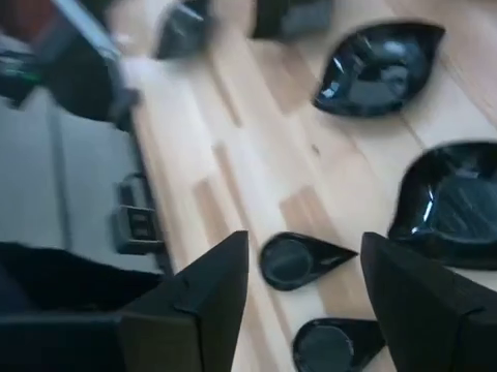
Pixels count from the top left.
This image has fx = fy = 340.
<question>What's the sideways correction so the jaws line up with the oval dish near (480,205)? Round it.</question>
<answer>The left-right offset of the oval dish with respect to the end effector is 12 cm right.</answer>
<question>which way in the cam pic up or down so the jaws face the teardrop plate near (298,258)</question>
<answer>Seen from the hand camera, aiming at the teardrop plate calls for a shift down.</answer>
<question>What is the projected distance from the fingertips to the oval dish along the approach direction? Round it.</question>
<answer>Ignoring sideways offset, the oval dish is ahead of the fingertips along the gripper's pointing direction by 10 cm.</answer>
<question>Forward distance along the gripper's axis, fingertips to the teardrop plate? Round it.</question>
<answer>The forward distance from the fingertips along the approach axis to the teardrop plate is 15 cm.</answer>
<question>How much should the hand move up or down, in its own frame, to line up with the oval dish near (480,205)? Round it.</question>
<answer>The TCP, moving up or down in the tool frame to center on the oval dish near (480,205), needs to go 3 cm down.</answer>
